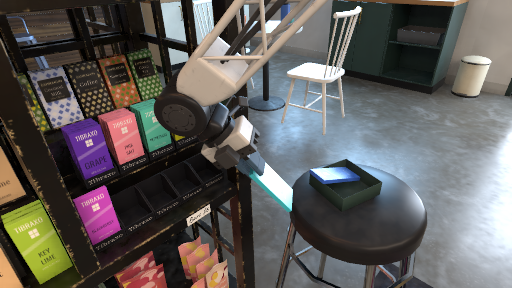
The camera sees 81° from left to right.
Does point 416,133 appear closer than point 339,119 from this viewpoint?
Yes

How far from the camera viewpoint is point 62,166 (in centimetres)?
72.5

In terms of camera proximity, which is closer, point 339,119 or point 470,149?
point 470,149

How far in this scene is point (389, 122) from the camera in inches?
103.37

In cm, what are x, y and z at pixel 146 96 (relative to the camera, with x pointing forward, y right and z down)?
(88.3, -32.3, -14.0)

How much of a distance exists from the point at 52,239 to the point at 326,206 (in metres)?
0.583

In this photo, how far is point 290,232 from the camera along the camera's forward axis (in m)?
0.847

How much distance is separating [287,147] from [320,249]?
5.297ft

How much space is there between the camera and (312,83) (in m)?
3.550

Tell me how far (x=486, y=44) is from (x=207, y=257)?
3484mm

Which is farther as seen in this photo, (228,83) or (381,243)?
(381,243)

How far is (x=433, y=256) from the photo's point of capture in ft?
4.642

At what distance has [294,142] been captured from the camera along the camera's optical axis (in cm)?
236.6

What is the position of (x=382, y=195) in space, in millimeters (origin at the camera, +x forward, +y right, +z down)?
(770, 326, 133)

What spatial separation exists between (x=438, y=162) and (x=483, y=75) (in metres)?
1.515

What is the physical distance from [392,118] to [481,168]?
33.05 inches

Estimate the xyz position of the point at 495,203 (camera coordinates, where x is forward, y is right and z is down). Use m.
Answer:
(1.715, 1.373, 0.341)

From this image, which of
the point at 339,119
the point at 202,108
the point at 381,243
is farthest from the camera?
the point at 339,119

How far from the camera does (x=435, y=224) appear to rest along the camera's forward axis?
158.8 cm

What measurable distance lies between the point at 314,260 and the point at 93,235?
1.070m

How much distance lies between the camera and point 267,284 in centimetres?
131.0

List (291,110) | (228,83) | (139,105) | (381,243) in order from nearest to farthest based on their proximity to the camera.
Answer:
(228,83) < (381,243) < (139,105) < (291,110)

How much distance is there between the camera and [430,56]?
3384mm
